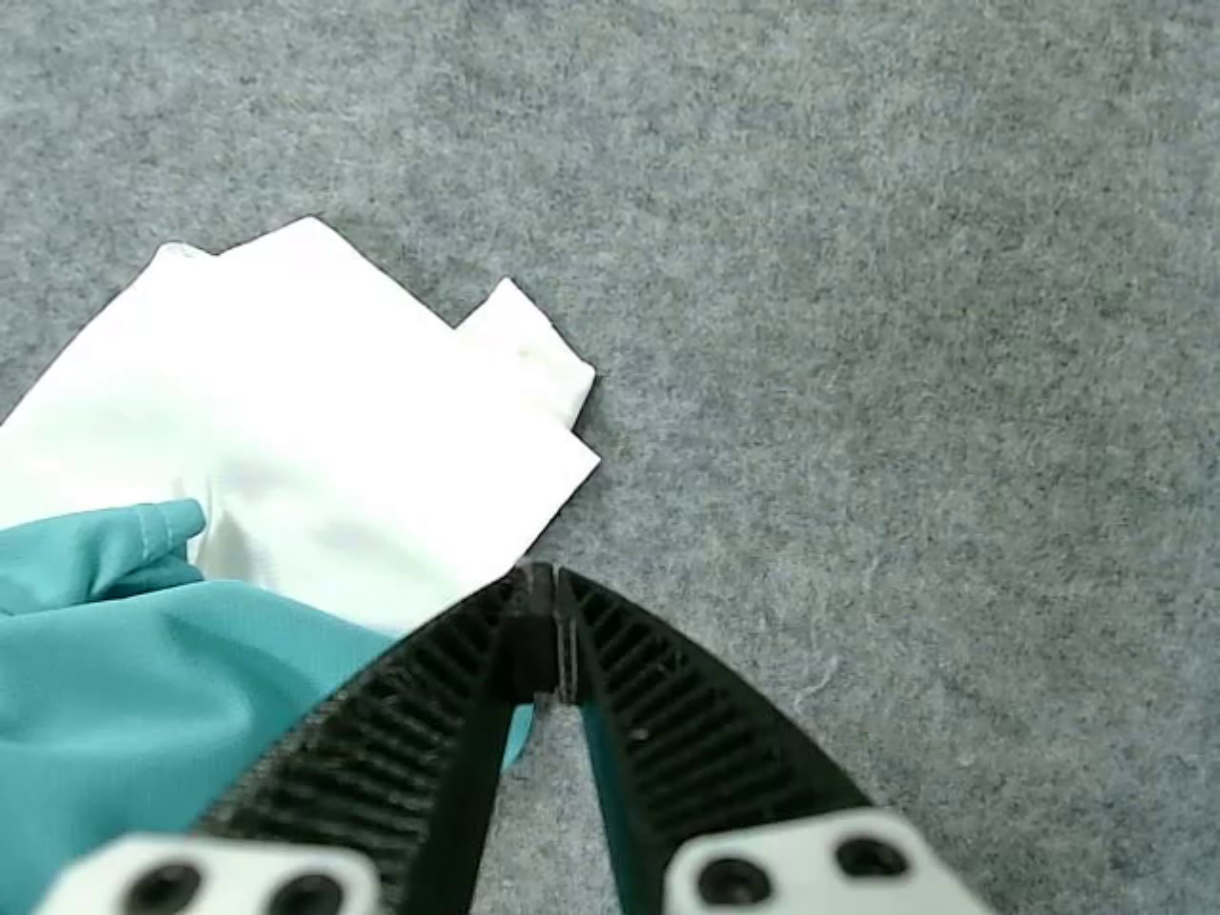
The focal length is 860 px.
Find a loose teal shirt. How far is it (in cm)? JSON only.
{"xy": [172, 668], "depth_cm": 17.7}
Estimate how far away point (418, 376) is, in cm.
23.4
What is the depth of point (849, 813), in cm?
8.0
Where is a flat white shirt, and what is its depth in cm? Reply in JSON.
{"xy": [325, 418], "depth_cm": 23.3}
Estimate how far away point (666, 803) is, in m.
0.08
